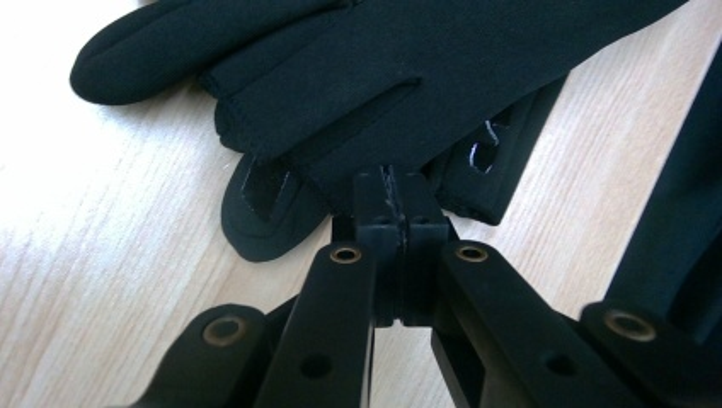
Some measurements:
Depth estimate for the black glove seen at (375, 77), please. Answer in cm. The camera is 10.7 centimetres from the black glove seen at (375, 77).
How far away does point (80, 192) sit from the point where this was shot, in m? Estimated at 0.110 metres.
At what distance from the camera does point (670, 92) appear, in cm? 14.9 centimetres from the camera.
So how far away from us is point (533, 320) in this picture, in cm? Looks like 5.7 centimetres.
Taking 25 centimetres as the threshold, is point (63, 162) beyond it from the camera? No
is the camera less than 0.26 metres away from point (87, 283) Yes
